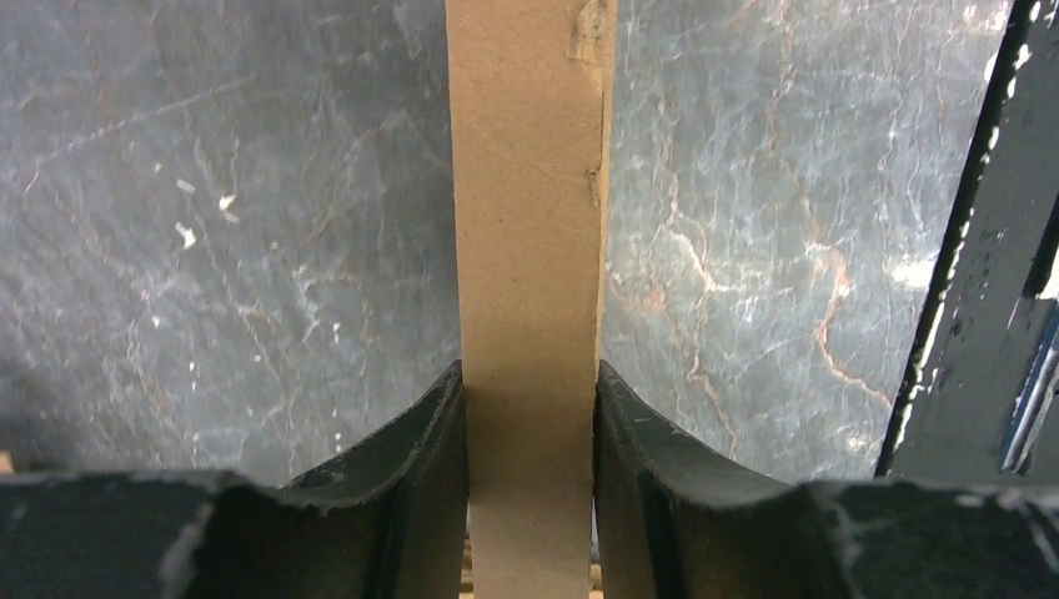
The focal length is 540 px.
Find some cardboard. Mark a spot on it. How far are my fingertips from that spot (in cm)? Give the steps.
Where the fingertips would meet: at (531, 368), depth ≈ 14.9 cm
Cardboard: at (531, 49), depth ≈ 9.6 cm
Forward = object depth − fingertip depth = 9.6 − 14.9 = -5.3 cm
Right of the fingertips ≈ 0.1 cm
Down from the fingertips ≈ -6.4 cm
Distance = √(forward² + right² + down²) = √((-5.3)² + 0.1² + (-6.4)²) = 8.3 cm
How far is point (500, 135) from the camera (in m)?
0.101
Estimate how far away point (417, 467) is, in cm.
7.8
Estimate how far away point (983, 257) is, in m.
0.256
